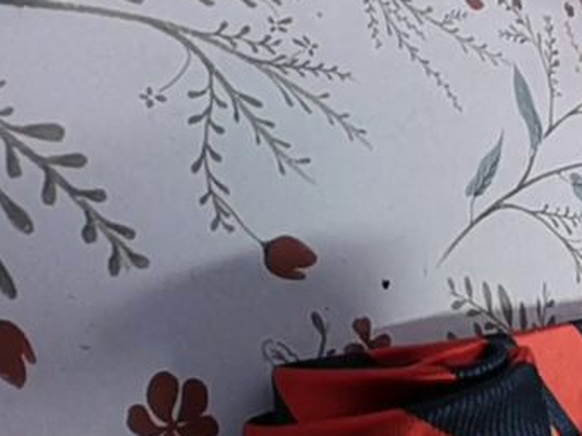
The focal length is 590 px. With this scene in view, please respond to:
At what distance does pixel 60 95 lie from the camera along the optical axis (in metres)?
0.099

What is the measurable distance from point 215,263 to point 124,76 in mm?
39

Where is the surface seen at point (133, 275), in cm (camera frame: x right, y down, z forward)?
(-2.8, 1.0, 10.0)

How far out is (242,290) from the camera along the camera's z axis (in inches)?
4.35

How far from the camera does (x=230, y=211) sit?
0.113 m

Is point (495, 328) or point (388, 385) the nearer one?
point (388, 385)

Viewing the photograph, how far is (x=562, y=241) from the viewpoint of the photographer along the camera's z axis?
172mm

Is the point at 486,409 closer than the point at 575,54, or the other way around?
the point at 486,409

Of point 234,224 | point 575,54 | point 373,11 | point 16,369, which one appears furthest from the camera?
point 575,54

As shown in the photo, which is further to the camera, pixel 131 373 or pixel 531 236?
pixel 531 236

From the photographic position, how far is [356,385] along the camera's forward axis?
0.294 feet

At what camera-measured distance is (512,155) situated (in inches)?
6.50

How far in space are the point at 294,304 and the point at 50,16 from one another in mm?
73

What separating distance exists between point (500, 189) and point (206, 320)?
0.096 meters

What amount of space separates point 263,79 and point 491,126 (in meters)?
0.076

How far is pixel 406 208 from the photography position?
137 millimetres

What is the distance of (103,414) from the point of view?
9.2cm

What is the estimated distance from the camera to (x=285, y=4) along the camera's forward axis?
0.130m

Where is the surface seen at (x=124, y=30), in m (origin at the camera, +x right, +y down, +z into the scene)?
(-0.033, -0.036, 0.107)

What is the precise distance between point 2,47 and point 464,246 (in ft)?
0.380

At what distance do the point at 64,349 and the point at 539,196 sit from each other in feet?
0.465

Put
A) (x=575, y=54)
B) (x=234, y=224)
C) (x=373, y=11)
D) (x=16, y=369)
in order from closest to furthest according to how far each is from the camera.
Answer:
(x=16, y=369), (x=234, y=224), (x=373, y=11), (x=575, y=54)

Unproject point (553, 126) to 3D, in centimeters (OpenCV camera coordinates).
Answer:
(8.8, -3.2, 18.3)
